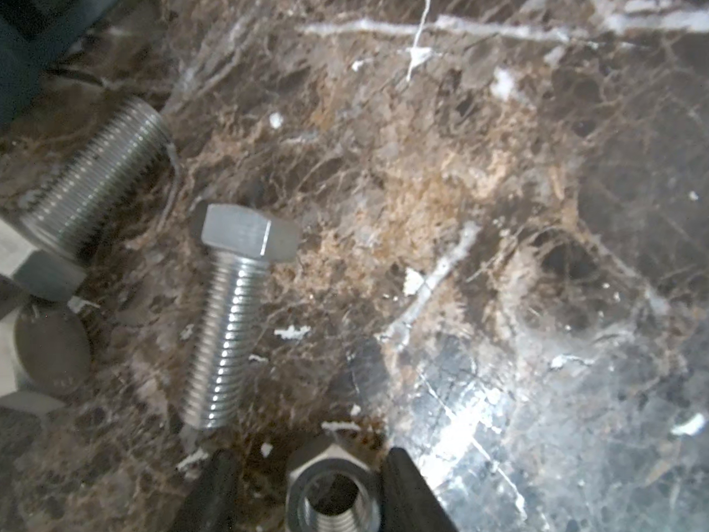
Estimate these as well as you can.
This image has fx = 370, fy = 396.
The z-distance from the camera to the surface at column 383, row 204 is 11 centimeters.
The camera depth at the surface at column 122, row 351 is 10 centimeters.
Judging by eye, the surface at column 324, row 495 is 10 centimeters from the camera.
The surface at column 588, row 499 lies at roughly 11 centimeters from the camera.
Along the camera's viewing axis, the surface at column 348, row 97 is 11 centimeters out.
